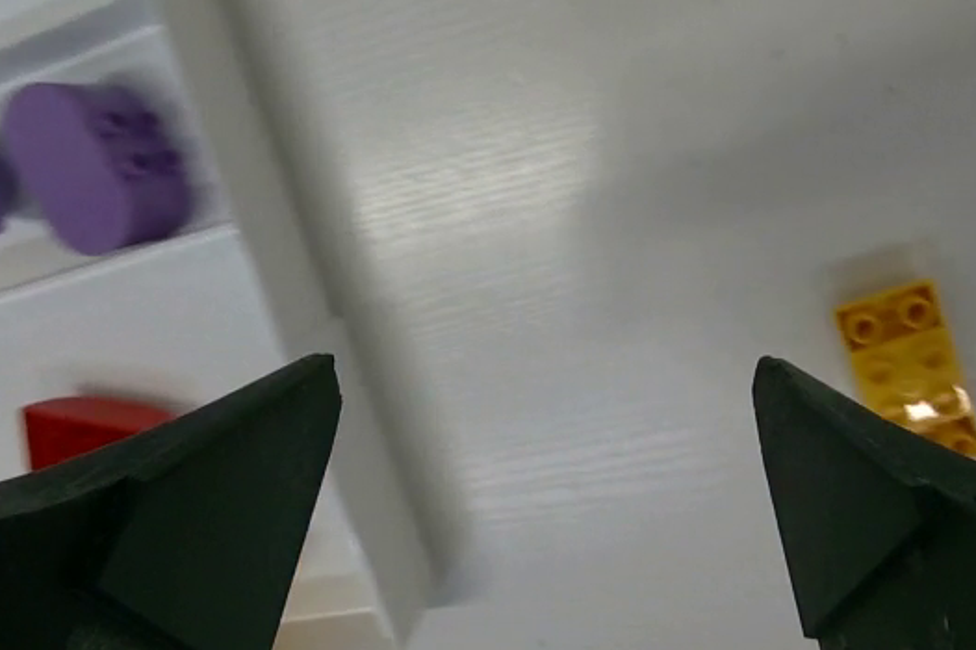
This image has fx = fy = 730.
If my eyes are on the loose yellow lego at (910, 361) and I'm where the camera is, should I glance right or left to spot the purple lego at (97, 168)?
Left
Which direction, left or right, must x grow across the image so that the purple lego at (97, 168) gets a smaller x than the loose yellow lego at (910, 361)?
Right
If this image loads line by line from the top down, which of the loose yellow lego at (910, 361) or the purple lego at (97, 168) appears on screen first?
The purple lego
